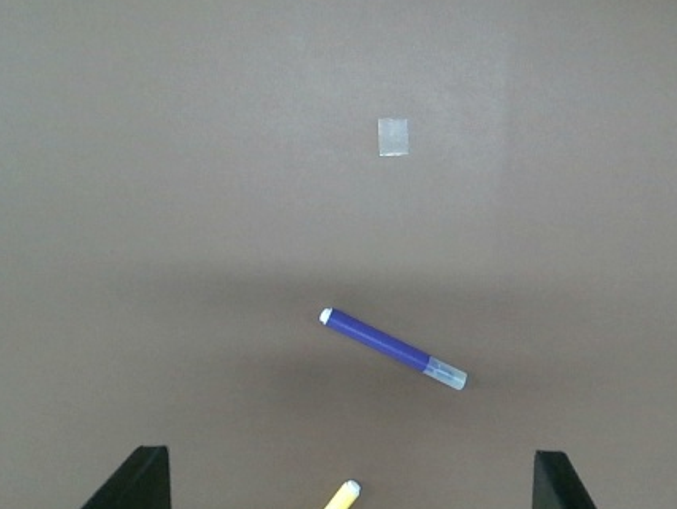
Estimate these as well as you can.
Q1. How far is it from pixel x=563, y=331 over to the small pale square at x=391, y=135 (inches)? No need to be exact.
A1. 9 in

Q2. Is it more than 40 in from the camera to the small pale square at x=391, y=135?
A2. no

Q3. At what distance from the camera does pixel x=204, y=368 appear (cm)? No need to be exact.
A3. 54 cm

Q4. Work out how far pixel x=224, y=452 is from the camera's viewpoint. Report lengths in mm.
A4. 545 mm

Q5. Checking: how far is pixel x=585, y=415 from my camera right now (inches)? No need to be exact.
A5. 20 in

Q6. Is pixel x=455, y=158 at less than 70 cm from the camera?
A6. yes

